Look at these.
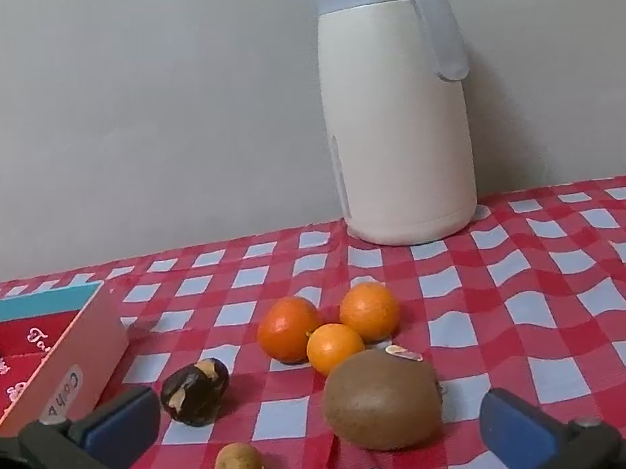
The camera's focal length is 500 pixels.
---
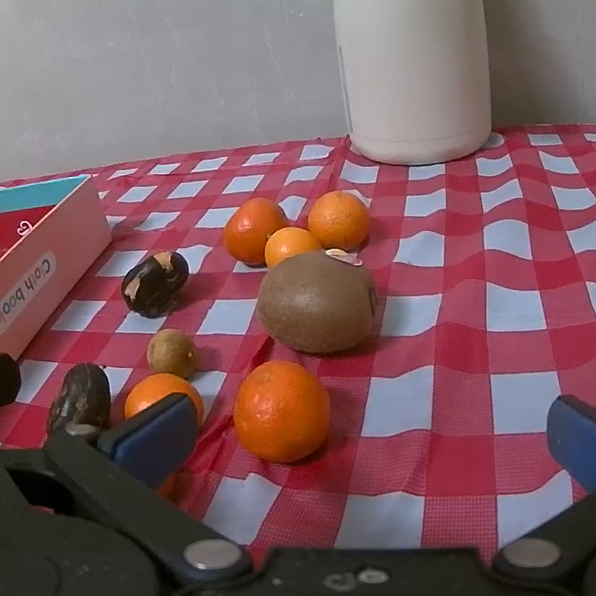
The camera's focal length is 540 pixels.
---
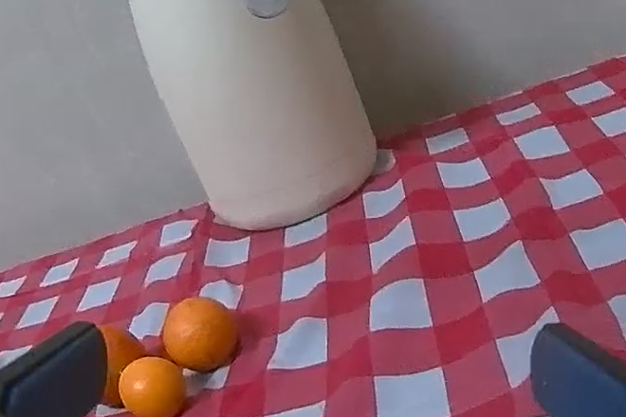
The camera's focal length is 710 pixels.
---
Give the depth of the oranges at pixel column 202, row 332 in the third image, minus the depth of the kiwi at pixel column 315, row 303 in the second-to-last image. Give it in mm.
102 mm.

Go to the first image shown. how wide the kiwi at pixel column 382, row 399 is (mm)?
57 mm.

